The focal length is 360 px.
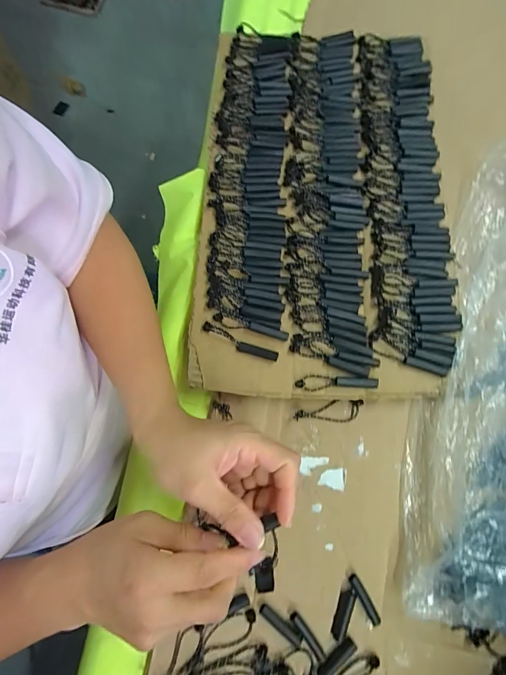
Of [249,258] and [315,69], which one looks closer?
[249,258]

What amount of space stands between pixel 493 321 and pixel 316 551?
27.0 cm

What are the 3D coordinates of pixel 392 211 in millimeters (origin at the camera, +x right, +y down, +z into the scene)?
(142, -129, 373)

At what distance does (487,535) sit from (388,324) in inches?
7.02

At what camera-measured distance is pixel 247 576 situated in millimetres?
300

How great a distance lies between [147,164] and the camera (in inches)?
56.72

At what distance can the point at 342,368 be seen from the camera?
0.33 m

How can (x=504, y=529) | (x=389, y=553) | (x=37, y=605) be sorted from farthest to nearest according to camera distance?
(x=389, y=553) > (x=504, y=529) > (x=37, y=605)

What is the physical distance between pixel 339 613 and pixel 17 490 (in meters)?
0.27

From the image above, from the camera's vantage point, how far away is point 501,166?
0.38 meters

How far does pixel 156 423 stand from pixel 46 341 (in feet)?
0.29

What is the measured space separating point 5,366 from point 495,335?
1.310 ft

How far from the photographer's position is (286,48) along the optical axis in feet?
1.41

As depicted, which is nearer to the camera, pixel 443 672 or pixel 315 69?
pixel 443 672

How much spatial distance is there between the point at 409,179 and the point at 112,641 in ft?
1.71

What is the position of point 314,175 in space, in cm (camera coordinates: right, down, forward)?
(6.4, -17.2, 38.7)

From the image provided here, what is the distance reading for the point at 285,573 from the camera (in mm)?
302

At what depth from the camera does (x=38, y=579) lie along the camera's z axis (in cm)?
22.7

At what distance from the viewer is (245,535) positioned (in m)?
0.22

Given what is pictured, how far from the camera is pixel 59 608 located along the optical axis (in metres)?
0.22

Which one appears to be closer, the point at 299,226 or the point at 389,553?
the point at 389,553

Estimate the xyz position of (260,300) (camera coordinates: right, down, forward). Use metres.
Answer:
(0.007, -0.035, 0.341)

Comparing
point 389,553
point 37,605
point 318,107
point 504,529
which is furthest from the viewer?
point 318,107
